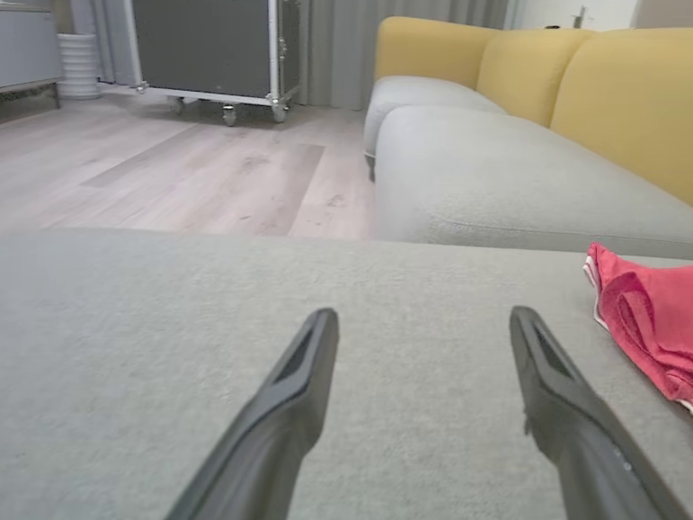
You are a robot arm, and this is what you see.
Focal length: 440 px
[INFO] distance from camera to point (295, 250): 0.40 meters.
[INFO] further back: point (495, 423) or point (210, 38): Point (210, 38).
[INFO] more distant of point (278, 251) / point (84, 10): Point (84, 10).
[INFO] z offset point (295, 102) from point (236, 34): 1.13 meters.
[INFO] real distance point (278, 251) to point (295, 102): 3.32 meters.
